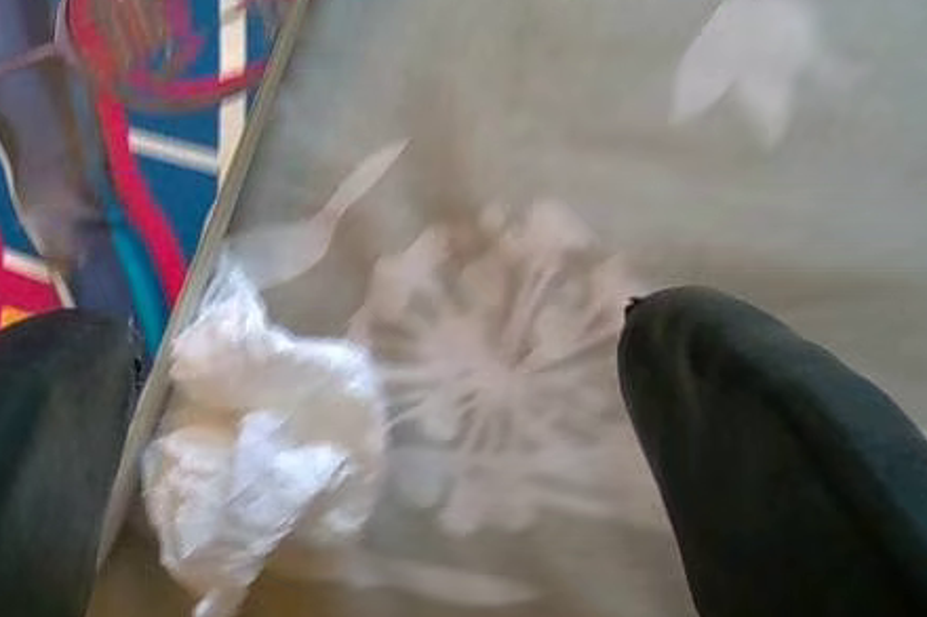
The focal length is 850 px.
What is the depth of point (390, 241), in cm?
15.4
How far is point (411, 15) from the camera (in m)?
0.157
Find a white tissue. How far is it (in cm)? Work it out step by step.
Position in the image: (264, 460)
Opposite edges: (178, 579), (327, 340)
Apparent size = √((327 - 178)² + (579 - 340)²) = 282 px
True size ≈ 5.1 cm
Depth = focal length × true size / apparent size = 850 × 5.1 / 282 = 15.4 cm
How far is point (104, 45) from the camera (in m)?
0.144
